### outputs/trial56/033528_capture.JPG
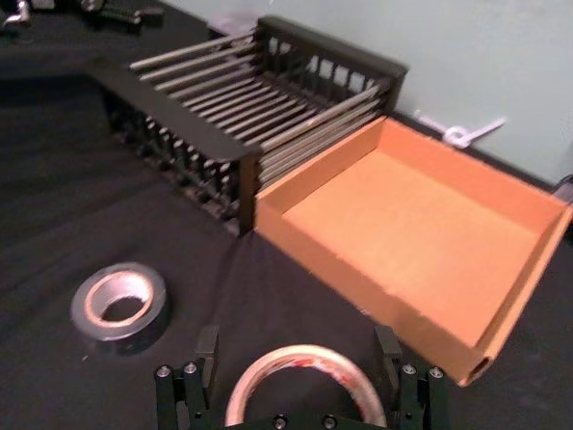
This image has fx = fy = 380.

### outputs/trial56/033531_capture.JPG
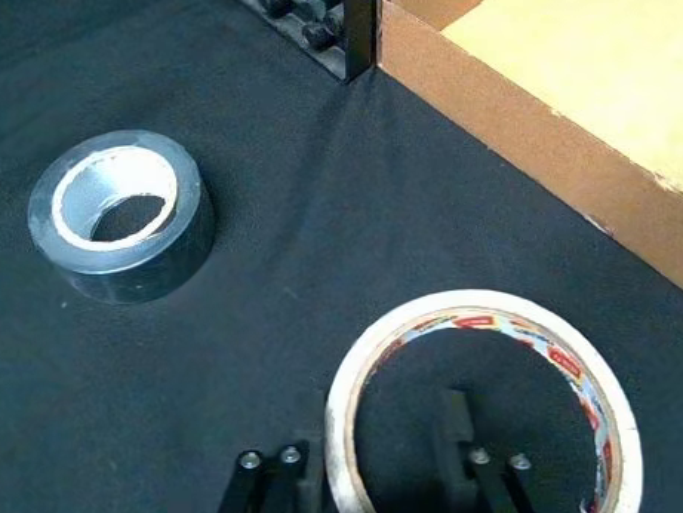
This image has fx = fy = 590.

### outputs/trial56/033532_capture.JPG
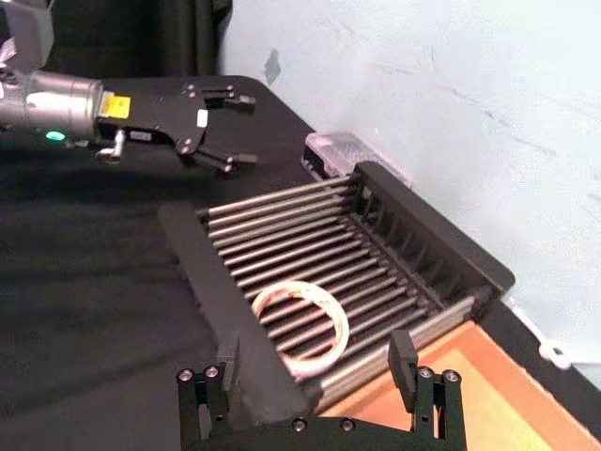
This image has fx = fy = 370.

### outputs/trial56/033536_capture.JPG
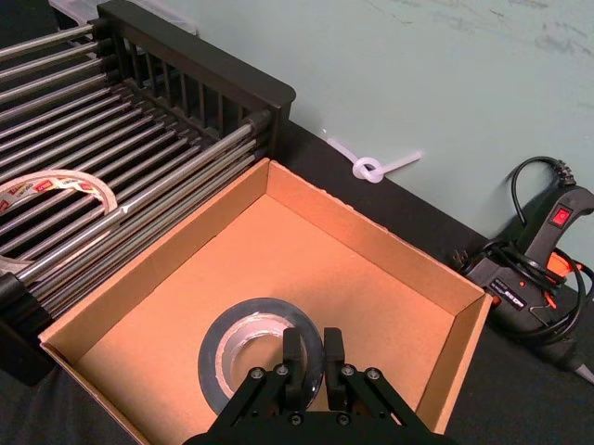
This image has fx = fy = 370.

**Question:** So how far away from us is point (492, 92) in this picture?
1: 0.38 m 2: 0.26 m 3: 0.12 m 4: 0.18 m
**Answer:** 2: 0.26 m

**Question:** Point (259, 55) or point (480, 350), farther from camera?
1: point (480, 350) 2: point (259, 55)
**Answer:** 2: point (259, 55)

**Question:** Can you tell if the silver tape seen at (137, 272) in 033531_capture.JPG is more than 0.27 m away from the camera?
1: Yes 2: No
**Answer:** 2: No

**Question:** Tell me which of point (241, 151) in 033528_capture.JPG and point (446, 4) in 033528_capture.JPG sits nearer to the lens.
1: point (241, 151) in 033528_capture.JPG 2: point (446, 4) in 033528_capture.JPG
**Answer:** 1: point (241, 151) in 033528_capture.JPG

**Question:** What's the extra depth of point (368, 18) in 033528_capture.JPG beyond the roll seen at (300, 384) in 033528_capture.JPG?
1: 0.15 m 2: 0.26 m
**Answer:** 2: 0.26 m

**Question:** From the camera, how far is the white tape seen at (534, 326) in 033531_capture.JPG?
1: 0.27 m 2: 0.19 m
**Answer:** 2: 0.19 m

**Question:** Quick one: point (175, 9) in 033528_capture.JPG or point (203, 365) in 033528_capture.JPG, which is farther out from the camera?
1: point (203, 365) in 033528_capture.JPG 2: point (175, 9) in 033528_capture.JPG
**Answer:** 2: point (175, 9) in 033528_capture.JPG

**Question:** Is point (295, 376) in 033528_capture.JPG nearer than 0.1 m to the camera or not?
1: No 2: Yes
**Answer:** 1: No

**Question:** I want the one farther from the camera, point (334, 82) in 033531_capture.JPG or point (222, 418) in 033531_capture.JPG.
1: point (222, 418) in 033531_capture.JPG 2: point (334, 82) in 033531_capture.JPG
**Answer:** 2: point (334, 82) in 033531_capture.JPG

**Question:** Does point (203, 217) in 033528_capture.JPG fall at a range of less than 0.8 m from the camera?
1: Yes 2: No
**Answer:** 1: Yes

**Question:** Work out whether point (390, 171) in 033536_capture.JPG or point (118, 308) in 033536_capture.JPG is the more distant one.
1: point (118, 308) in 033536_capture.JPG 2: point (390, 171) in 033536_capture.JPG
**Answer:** 2: point (390, 171) in 033536_capture.JPG

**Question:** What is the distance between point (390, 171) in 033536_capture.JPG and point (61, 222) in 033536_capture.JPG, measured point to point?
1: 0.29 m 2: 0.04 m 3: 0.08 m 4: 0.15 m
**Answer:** 1: 0.29 m

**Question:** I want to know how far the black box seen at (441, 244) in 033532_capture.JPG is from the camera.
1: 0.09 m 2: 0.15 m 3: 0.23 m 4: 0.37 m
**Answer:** 4: 0.37 m

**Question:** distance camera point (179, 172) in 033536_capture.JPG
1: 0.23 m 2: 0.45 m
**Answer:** 1: 0.23 m

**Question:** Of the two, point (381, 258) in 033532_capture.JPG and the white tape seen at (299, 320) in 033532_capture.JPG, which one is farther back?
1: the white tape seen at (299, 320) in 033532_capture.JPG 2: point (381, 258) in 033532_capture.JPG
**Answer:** 2: point (381, 258) in 033532_capture.JPG

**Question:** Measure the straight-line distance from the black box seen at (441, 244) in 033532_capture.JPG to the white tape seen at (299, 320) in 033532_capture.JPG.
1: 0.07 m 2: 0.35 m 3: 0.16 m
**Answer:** 3: 0.16 m

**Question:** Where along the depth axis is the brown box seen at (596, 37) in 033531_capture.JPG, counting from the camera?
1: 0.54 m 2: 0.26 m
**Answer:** 2: 0.26 m

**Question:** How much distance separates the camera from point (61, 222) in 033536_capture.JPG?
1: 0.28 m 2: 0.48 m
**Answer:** 1: 0.28 m

